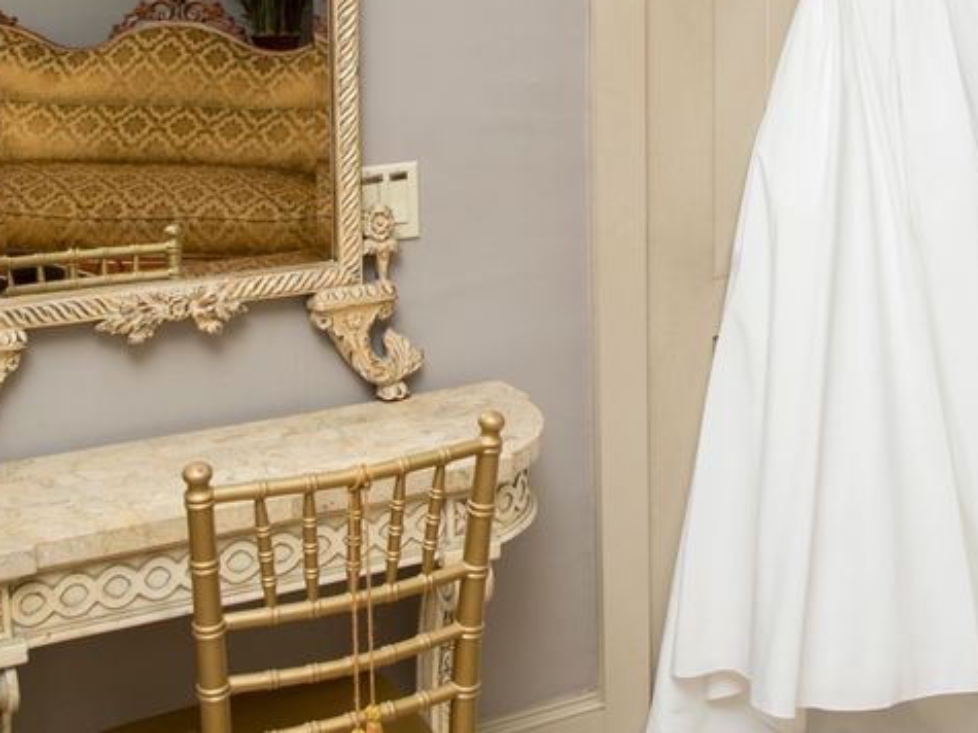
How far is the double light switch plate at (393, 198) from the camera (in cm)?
246.9
